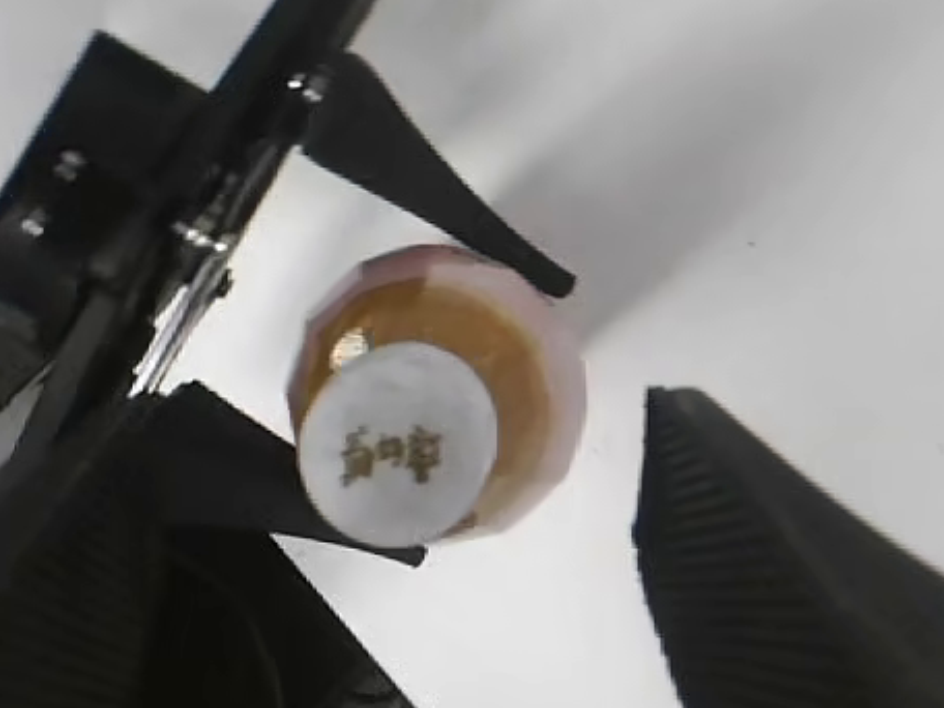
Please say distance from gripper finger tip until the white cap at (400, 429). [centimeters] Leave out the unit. 3.4
